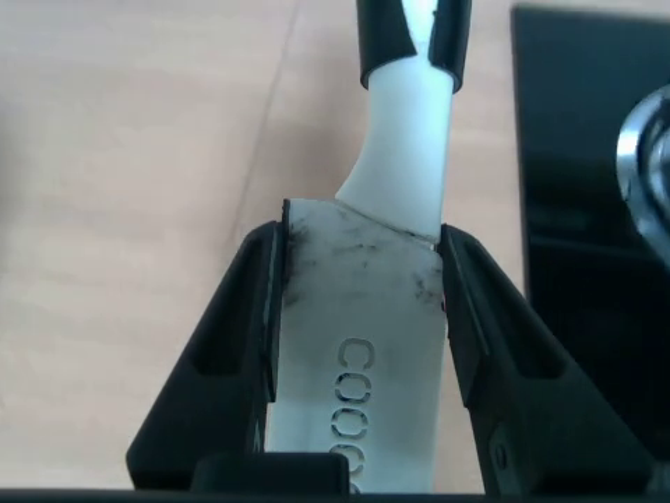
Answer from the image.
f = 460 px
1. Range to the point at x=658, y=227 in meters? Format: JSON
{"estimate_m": 0.297}
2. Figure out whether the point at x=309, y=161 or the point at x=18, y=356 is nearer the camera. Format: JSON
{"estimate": "point at x=18, y=356"}
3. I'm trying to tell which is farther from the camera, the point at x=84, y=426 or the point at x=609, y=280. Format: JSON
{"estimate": "point at x=609, y=280"}
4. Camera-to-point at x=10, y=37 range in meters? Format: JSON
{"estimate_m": 0.359}
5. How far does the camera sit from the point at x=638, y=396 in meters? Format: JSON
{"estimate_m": 0.255}
